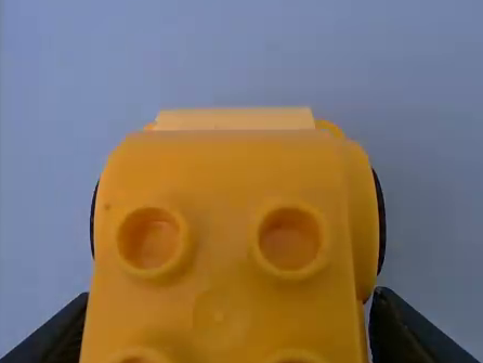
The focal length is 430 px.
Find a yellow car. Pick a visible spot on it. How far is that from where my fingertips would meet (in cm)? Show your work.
Where the fingertips would meet: at (233, 315), depth ≈ 9.5 cm
Yellow car: at (230, 220), depth ≈ 6.4 cm
Ahead = object depth - fingertip depth = 6.4 - 9.5 = -3.1 cm
Right of the fingertips ≈ -0.1 cm
Down from the fingertips ≈ -2.6 cm
Total distance = √(ahead² + right² + down²) = √((-3.1)² + (-0.1)² + (-2.6)²) = 4.0 cm
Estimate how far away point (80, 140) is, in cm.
13.4
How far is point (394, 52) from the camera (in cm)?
13.1
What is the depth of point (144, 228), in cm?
6.5
